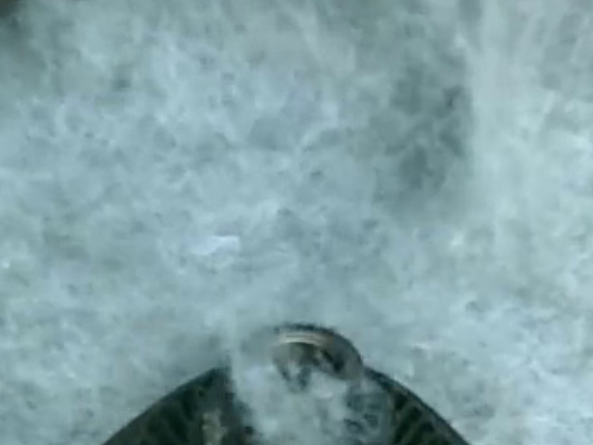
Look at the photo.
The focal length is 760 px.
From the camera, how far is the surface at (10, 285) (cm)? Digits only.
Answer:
11
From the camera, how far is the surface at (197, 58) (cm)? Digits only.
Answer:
10
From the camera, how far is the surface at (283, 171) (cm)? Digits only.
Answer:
10
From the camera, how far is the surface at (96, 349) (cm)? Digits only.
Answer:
12
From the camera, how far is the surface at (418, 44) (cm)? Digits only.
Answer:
9
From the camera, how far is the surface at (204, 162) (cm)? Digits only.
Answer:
10
